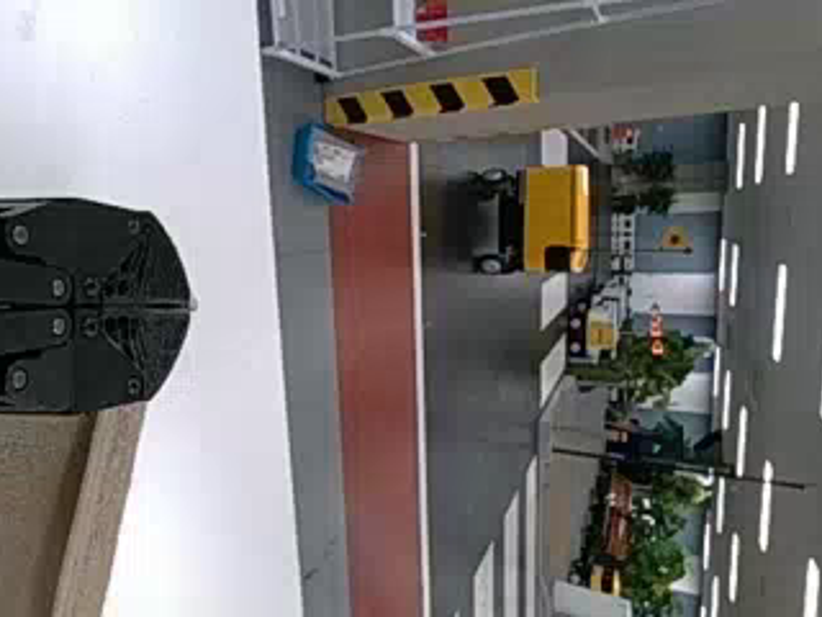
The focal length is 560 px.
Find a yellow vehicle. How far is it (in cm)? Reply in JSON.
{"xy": [535, 237], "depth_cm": 380.5}
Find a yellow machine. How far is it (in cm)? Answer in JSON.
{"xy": [553, 186], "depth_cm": 375.6}
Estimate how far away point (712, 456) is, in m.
5.71
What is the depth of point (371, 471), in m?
2.64
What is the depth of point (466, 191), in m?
3.86
